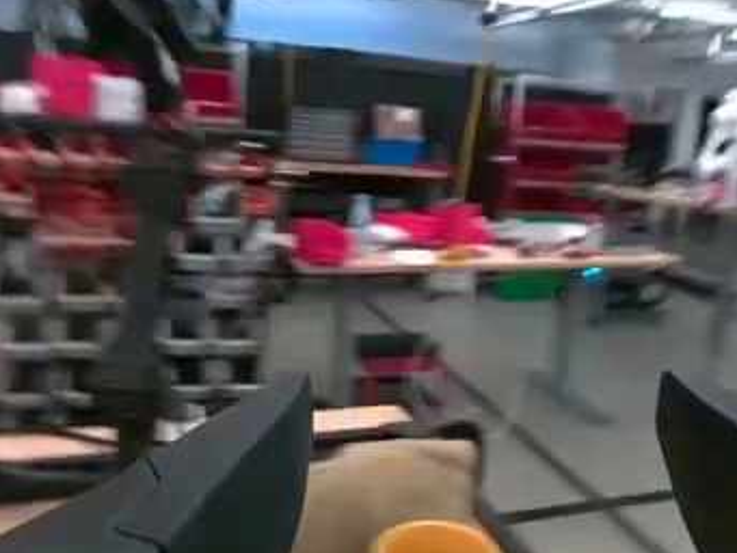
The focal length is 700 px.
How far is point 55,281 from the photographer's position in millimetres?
2188

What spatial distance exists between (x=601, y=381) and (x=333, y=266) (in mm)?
1713

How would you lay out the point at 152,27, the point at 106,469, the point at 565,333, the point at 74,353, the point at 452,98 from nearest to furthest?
1. the point at 152,27
2. the point at 106,469
3. the point at 74,353
4. the point at 565,333
5. the point at 452,98

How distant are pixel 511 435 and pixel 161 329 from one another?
220.9 cm

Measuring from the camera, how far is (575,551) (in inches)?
79.79

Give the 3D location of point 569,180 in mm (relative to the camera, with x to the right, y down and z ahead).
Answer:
(1376, -657, 4666)

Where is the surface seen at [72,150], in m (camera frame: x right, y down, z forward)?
(-0.890, -0.382, 2.157)

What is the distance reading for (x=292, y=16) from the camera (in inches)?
186.70

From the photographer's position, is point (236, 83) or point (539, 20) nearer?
point (236, 83)

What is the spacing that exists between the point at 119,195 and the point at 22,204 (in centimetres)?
27.9

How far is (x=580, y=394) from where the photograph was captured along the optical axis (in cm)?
321.3

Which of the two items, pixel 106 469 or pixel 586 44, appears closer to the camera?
pixel 106 469

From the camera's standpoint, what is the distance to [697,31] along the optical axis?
498.1cm

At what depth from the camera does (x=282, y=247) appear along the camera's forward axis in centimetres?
252.3

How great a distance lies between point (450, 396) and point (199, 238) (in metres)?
1.460

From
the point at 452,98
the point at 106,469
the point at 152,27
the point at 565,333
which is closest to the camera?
the point at 152,27

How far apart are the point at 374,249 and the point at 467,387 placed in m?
1.027

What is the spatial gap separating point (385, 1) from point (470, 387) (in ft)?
9.590

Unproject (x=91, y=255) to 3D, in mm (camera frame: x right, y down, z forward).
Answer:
(-851, -64, 2208)

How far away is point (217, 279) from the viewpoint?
2223mm

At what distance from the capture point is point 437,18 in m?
4.876

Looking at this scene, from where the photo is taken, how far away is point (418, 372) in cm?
288.5

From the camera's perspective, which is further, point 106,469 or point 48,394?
point 48,394
